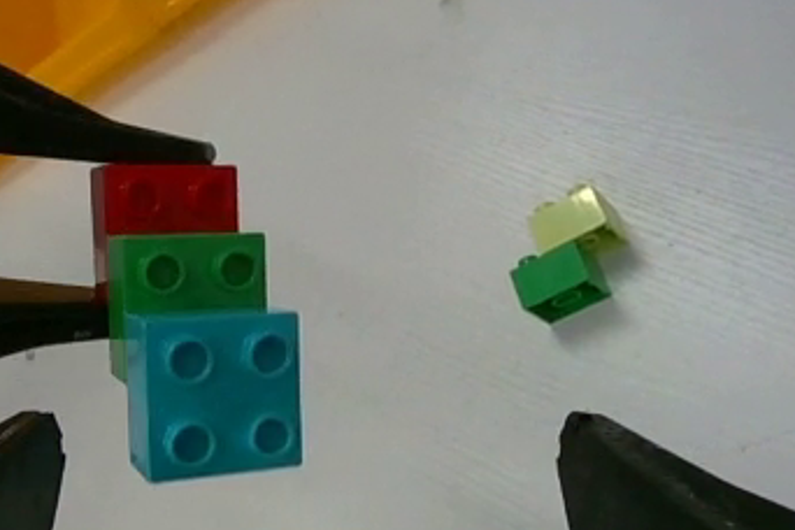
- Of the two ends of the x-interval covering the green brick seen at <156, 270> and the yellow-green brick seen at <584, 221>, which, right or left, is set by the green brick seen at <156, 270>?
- left
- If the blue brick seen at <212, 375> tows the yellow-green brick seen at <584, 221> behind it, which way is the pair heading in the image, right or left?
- left
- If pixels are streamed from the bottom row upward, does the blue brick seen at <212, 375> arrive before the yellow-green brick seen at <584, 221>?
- yes
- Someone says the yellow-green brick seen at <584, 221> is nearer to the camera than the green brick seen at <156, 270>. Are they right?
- no
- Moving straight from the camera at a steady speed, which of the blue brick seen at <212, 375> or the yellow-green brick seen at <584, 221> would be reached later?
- the yellow-green brick
